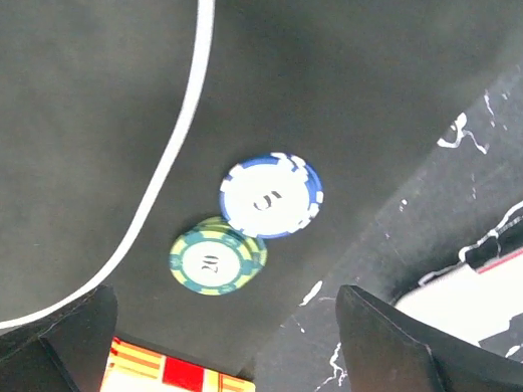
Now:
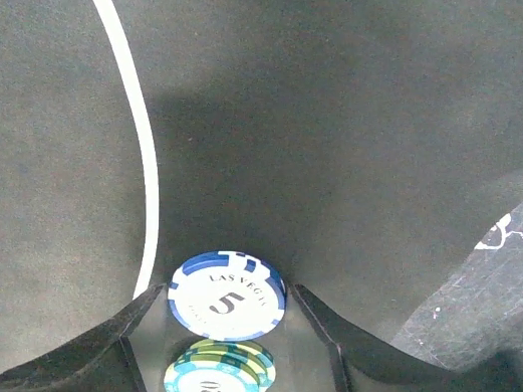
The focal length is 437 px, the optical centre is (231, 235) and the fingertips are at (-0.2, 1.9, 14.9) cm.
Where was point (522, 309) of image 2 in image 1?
[466, 206]
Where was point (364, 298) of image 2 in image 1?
[350, 184]
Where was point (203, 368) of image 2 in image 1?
[209, 239]
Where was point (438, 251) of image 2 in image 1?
[411, 141]
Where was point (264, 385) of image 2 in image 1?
[256, 267]
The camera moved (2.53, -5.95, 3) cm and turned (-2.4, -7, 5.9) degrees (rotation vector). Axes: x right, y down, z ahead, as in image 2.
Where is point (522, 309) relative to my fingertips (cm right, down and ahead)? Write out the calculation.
Same point in image 1: (466, 206)
Lens distortion: small
Corrected for the turn = (466, 206) rotated by (2.4, 7, -5.9) degrees = (536, 156)
Disparity in y = 156 - 309 = -153 px
Pixels from centre = 156 - 235 = -79 px
Depth = (focal length * move down - pixels from centre * move ahead) / disparity = (437 * (-5.95) - (-79) * 3) / (-153) = (-2600.15 - (-237)) / (-153) = -2363.15 / (-153) = 15.4 cm
Right of the camera = (x - centre x) * depth / focal length = (522 - 231) * 15.4 / 437 = 10.3 cm
Down from the camera = (y - centre y) * depth / focal length = (309 - 235) * 15.4 / 437 = 2.6 cm
From the fingertips = (right, down, depth) - fingertips = (10.3, 2.6, 15.4) - (-0.2, 1.9, 14.9) = (10.5, 0.7, 0.5) cm
Is that point where the fingertips would close? no
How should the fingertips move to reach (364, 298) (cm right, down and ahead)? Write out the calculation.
Same point in image 1: (350, 184)
Lens distortion: small
Corrected for the turn = (350, 184) rotated by (2.4, 7, -5.9) degrees = (403, 147)
Disparity in y = 147 - 298 = -151 px
Pixels from centre = 147 - 235 = -88 px
Depth = (focal length * move down - pixels from centre * move ahead) / disparity = (437 * (-5.95) - (-88) * 3) / (-151) = (-2600.15 - (-264)) / (-151) = -2336.15 / (-151) = 15.5 cm
Right of the camera = (x - centre x) * depth / focal length = (364 - 231) * 15.5 / 437 = 4.7 cm
Down from the camera = (y - centre y) * depth / focal length = (298 - 235) * 15.5 / 437 = 2.2 cm
From the fingertips = (right, down, depth) - fingertips = (4.7, 2.2, 15.5) - (-0.2, 1.9, 14.9) = (4.9, 0.3, 0.6) cm
Is that point where the fingertips would close? maybe
